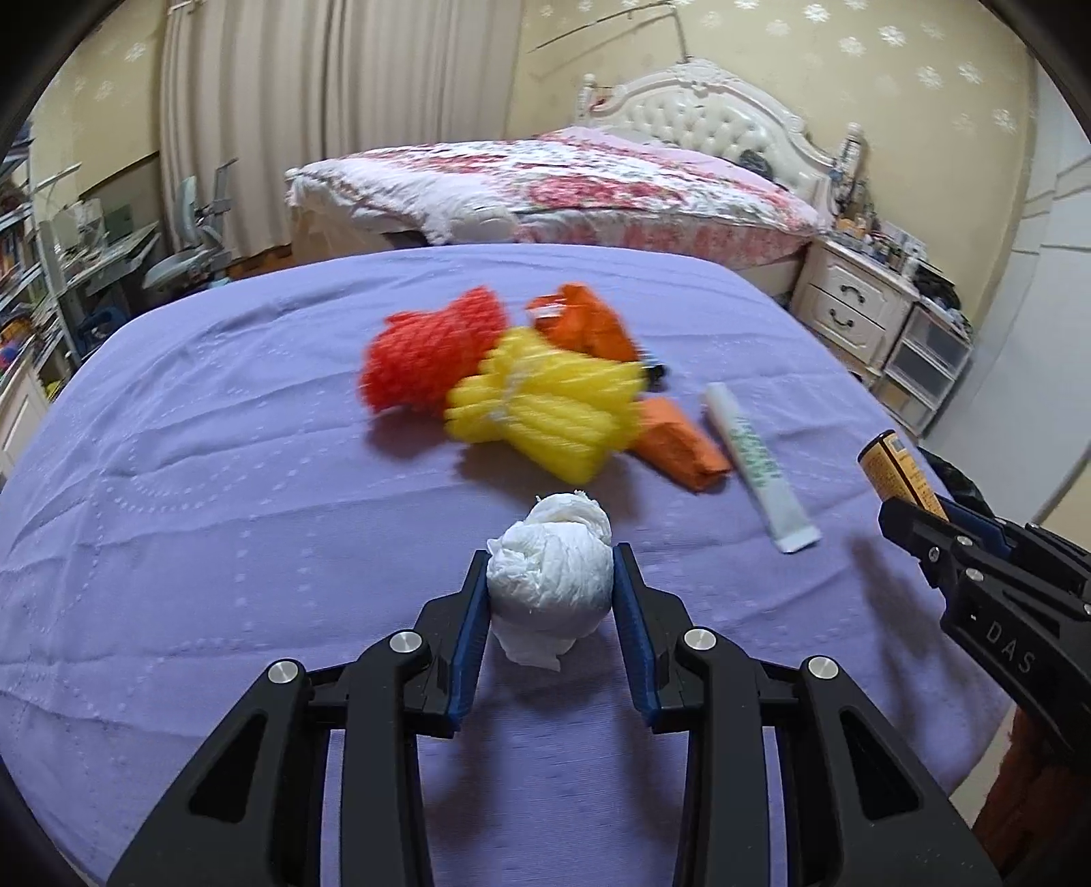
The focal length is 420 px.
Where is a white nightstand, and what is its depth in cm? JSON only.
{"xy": [853, 301], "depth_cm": 133.3}
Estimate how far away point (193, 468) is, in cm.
15.6
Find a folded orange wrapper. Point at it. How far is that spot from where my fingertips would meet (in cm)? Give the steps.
Where the fingertips would meet: pixel (550, 567), depth ≈ 13.1 cm
Folded orange wrapper: pixel (682, 444), depth ≈ 17.8 cm
Forward = object depth - fingertip depth = 17.8 - 13.1 = 4.7 cm
Right of the fingertips ≈ 5.8 cm
Down from the fingertips ≈ -4.1 cm
Total distance = √(forward² + right² + down²) = √(4.7² + 5.8² + (-4.1)²) = 8.5 cm
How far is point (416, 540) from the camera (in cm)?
14.9
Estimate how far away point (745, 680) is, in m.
0.062
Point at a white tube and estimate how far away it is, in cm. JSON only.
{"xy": [757, 464], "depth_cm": 17.9}
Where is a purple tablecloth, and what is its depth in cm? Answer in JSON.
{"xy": [205, 478], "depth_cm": 15.3}
